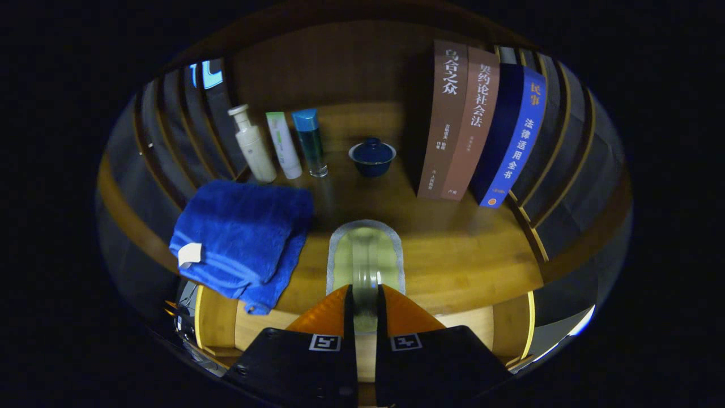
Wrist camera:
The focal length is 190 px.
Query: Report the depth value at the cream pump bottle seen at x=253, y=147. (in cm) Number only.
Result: 25.6
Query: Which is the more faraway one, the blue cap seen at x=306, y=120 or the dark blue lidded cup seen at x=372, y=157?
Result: dark blue lidded cup
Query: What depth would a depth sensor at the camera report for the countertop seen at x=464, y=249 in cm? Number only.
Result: 21.3
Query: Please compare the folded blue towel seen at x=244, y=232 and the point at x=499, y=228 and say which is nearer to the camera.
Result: folded blue towel seen at x=244, y=232
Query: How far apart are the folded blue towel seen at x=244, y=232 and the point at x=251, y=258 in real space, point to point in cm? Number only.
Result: 4.0
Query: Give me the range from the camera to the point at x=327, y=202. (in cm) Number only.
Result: 28.3
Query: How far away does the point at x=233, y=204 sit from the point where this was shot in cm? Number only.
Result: 19.2
